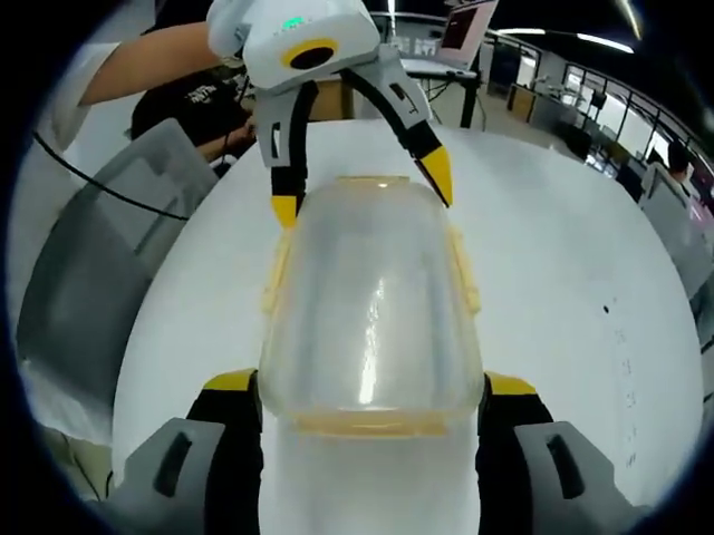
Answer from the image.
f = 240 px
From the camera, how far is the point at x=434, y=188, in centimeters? 16.0 centimetres.
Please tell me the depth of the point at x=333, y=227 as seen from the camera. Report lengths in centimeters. 14.4 centimetres.
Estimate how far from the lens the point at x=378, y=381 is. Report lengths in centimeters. 8.9 centimetres.
